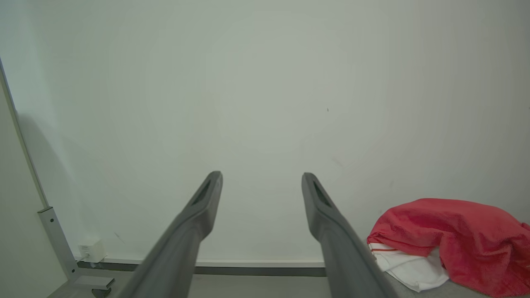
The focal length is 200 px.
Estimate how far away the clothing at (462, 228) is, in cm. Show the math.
True size ≈ 10.8 cm
Edge pixels: (446, 270), (473, 202)
Size in pixels = √((473 - 446)² + (270 - 202)²) = 73 px
Distance = focal length · true size / size in pixels = 200 · 10.8 / 73 = 29.6 cm
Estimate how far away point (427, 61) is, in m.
0.513
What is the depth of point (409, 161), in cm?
59.0
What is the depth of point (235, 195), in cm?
71.0
